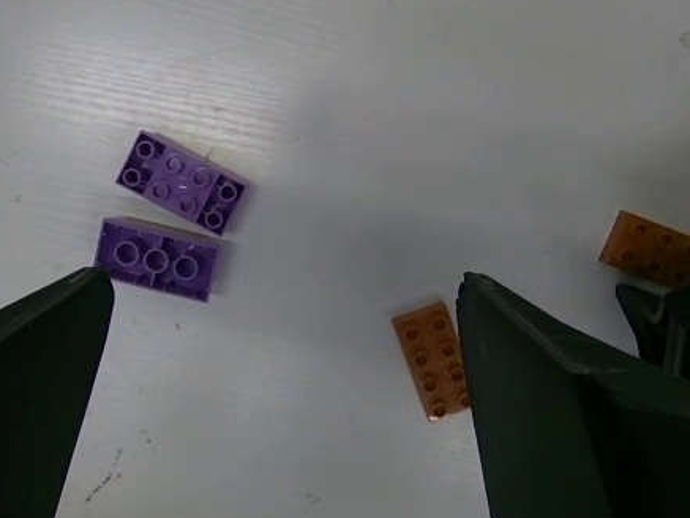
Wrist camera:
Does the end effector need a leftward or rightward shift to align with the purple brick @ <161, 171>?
My answer: left.

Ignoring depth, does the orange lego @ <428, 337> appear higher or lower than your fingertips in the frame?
The orange lego @ <428, 337> is lower in the frame.

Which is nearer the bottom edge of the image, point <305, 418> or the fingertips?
Point <305, 418> is nearer the bottom of the image than the fingertips.

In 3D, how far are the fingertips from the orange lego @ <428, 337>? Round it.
Around 9 inches, I'd say.

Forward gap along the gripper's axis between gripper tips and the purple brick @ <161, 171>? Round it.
About 6 inches along the axis.

